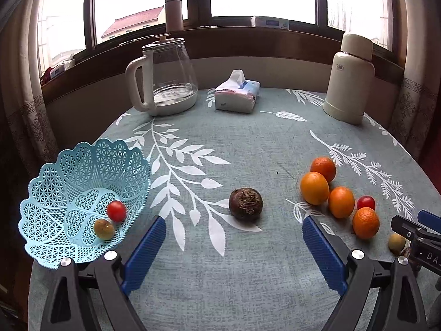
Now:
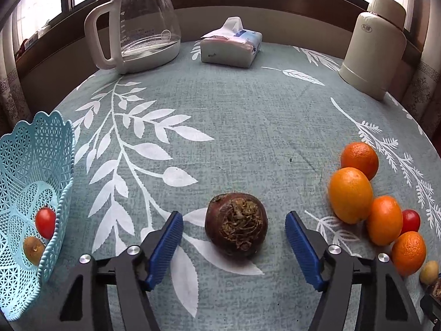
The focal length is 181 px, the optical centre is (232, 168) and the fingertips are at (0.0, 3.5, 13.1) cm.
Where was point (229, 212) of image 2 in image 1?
[241, 194]
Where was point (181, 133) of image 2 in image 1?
[209, 160]
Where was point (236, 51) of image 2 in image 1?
[241, 100]
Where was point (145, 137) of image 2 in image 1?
[186, 162]
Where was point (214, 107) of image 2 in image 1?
[228, 143]
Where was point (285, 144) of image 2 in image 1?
[274, 164]
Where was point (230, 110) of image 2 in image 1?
[239, 145]
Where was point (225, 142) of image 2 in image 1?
[237, 165]
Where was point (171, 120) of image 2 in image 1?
[202, 152]
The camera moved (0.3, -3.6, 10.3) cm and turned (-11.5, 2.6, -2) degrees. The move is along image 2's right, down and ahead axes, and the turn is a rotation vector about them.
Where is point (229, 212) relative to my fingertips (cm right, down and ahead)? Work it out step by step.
In image 1: (241, 194)
Lens distortion: small
Corrected for the turn = (241, 194) rotated by (11.5, -2.6, 2) degrees = (232, 158)
Shift in y = 158 - 212 = -54 px
Pixels from centre = 158 - 168 = -10 px
Depth = (focal length * move down - pixels from centre * move ahead) / shift = (181 * (-3.6) - (-10) * 10.3) / (-54) = (-651.6 - (-103)) / (-54) = -548.6 / (-54) = 10.2 cm
Right of the camera = (x - centre x) * depth / focal length = (229 - 232) * 10.2 / 181 = -0.2 cm
Down from the camera = (y - centre y) * depth / focal length = (212 - 168) * 10.2 / 181 = 2.5 cm
From the fingertips = (right, down, depth) - fingertips = (-0.2, 2.5, 10.2) - (0.0, 3.5, 13.1) = (-0.2, -1.0, -2.9) cm
Is that point where the fingertips would close? maybe
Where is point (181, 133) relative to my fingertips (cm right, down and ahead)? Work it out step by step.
In image 1: (209, 160)
Lens distortion: too large to triangulate
Estimated depth ≈ 16.9 cm
Right of the camera ≈ -5.0 cm
Down from the camera ≈ -3.3 cm
From the fingertips = (right, down, depth) - fingertips = (-5.0, -3.3, 16.9) - (0.0, 3.5, 13.1) = (-5.0, -6.8, 3.8) cm
Is that point where the fingertips would close? no
